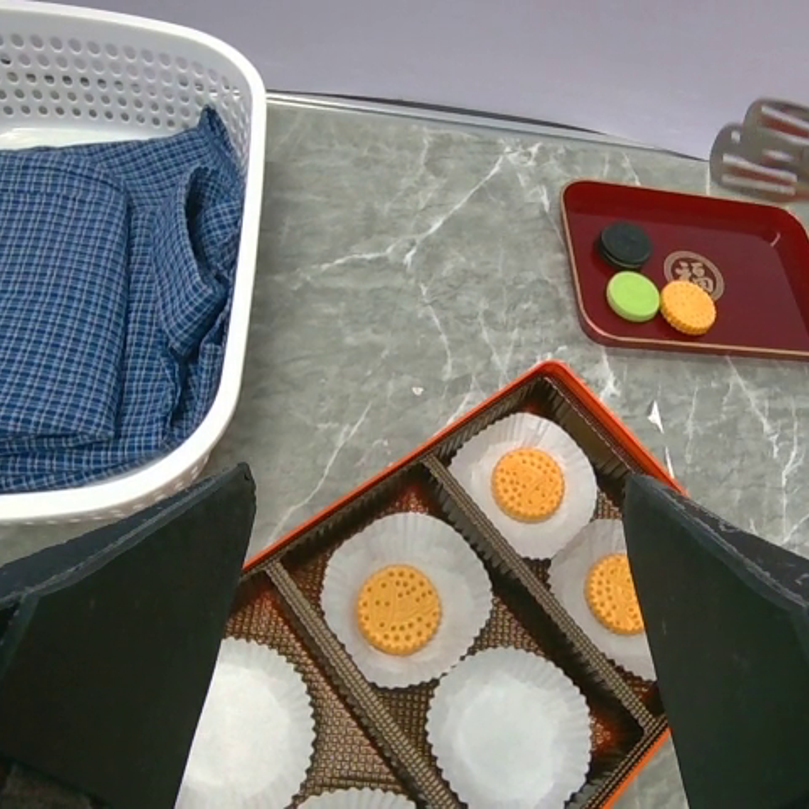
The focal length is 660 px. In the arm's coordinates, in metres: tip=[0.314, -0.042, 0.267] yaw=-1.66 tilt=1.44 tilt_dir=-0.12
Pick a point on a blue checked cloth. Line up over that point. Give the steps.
Blue checked cloth: at (91, 378)
Going straight down, the gripper lands at: (359, 661)
Offset right in the image ~ -0.160 m
Offset up in the image ~ 0.136 m
Image right, in the arm's axes = (cos(yaw), sin(yaw)) = (cos(-1.66), sin(-1.66)) = (-0.089, -0.996)
Image up, in the arm's axes = (-sin(yaw), cos(yaw)) = (0.996, -0.089)
Move = offset right * image right + offset up * image up = -0.160 * (-0.089, -0.996) + 0.136 * (0.996, -0.089) = (0.150, 0.147) m
New position = tip + move = (0.314, -0.042) + (0.150, 0.147) = (0.464, 0.105) m
Length of the move = sqrt(0.150**2 + 0.147**2) = 0.210 m
Lined up before moving (within 0.02 m)? 0.210 >= 0.02, so no
